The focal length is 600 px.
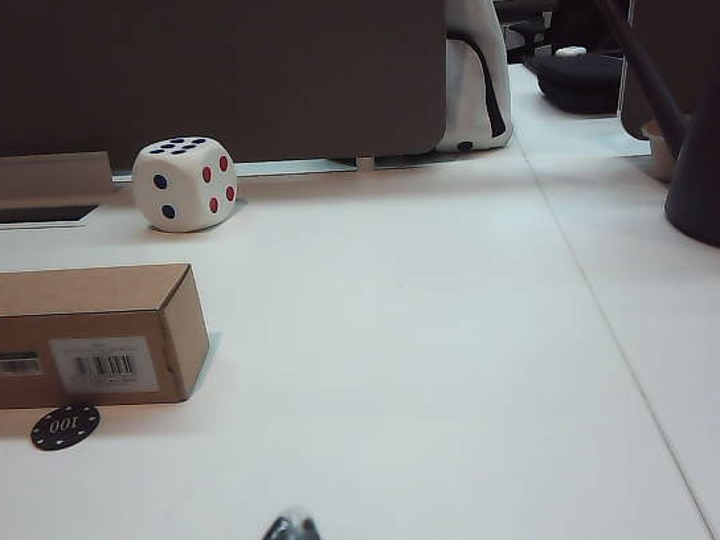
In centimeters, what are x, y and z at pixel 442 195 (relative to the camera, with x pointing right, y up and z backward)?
(9.2, 8.3, -67.5)

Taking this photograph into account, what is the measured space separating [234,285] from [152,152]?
0.647 feet

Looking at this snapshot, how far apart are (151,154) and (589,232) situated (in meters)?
0.43

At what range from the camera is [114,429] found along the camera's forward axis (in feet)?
1.17

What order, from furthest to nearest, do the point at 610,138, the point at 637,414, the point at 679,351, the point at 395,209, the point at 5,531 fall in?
the point at 610,138 > the point at 395,209 > the point at 679,351 > the point at 637,414 > the point at 5,531

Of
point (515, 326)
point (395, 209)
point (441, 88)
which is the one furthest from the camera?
point (441, 88)

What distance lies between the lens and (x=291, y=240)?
1.952 feet

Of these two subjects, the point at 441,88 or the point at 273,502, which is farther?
the point at 441,88

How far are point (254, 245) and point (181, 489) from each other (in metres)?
0.31

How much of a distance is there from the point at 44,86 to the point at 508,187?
1.883 ft

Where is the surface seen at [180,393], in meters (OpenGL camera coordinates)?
(-0.111, -0.077, -0.371)

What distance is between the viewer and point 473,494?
29.5 cm

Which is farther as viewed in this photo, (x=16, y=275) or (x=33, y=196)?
(x=33, y=196)

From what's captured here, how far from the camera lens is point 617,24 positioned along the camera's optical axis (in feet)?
2.01

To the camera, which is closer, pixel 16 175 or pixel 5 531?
pixel 5 531

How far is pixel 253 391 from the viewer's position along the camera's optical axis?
0.38 meters

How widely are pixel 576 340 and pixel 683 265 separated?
0.15 meters

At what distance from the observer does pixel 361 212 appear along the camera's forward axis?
0.65 meters

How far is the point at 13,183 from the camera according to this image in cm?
76.6

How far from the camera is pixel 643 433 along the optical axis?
324 mm

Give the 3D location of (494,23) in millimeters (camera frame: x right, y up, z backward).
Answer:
(158, 291, -724)

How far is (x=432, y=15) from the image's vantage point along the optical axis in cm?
66.5

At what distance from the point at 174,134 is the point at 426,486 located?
0.60 m
